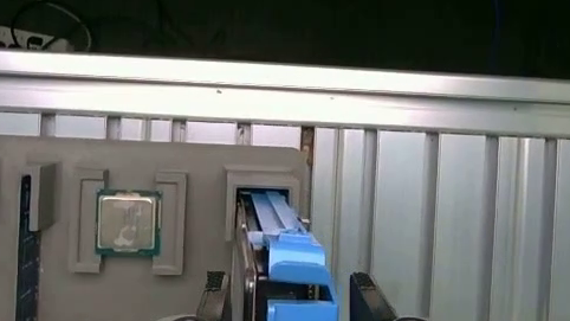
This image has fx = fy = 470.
When the grey fixture tray near (x=192, y=212) is dragged toward the photo's centre, which side of it leads, left or right? Answer: right
In which direction, right or left, would the grey fixture tray near (x=192, y=212) travel across the frame if it were taken away from the middle? Answer: left
To move the processor chip near (x=129, y=222) farther from the frame's centre, would a left or right pan of the camera help? Answer: right
